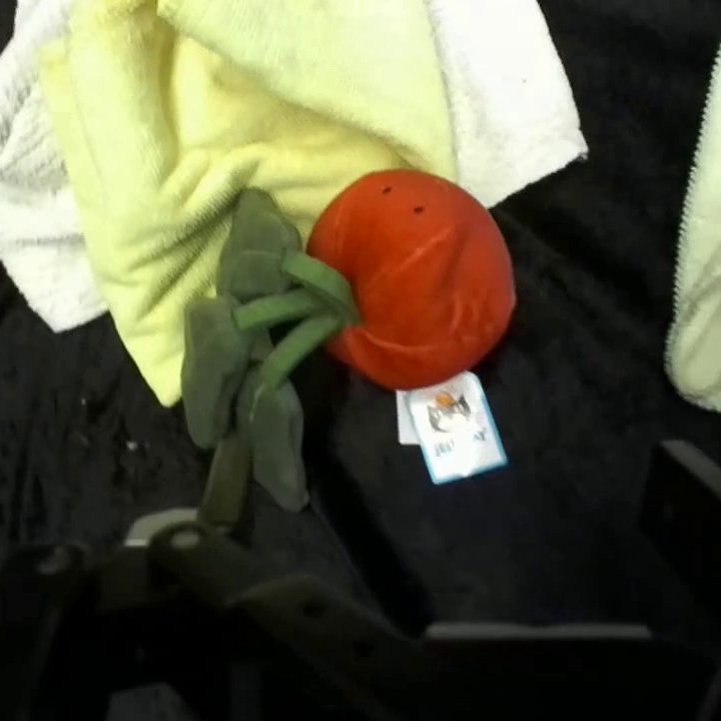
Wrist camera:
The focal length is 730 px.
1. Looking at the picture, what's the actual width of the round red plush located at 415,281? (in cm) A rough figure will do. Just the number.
6
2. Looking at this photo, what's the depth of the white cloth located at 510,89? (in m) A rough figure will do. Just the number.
0.29
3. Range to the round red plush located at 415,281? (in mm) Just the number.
247
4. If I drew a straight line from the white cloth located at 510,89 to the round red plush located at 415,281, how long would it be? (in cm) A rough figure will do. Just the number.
10
